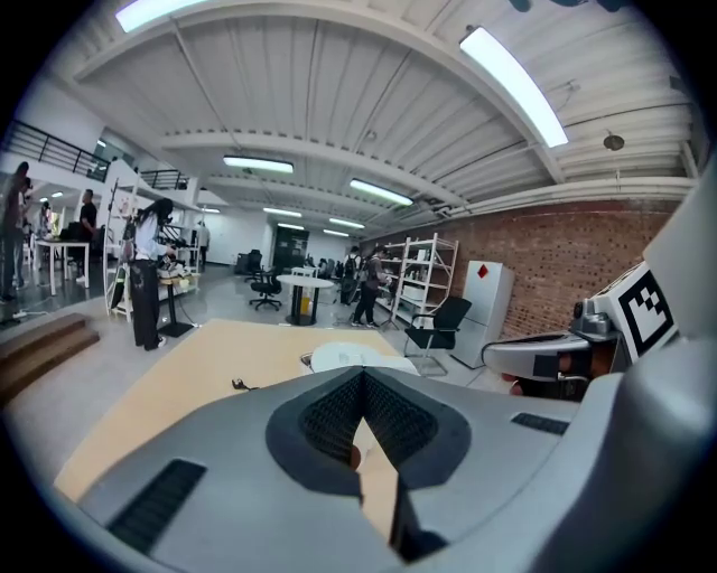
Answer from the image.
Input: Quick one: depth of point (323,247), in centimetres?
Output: 562.1
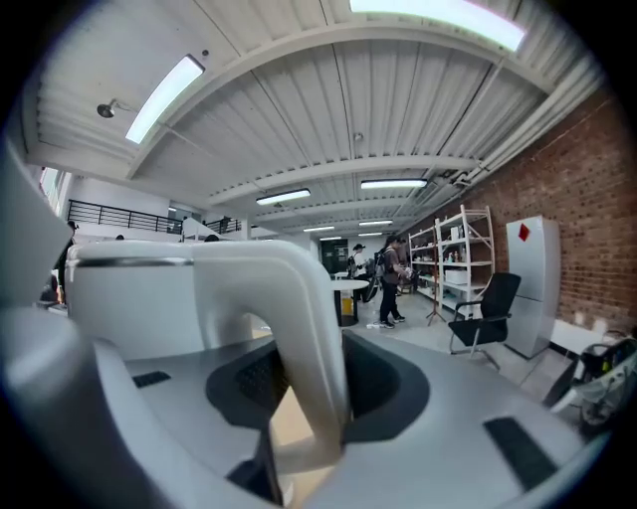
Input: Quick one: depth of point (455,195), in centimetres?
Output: 265.8
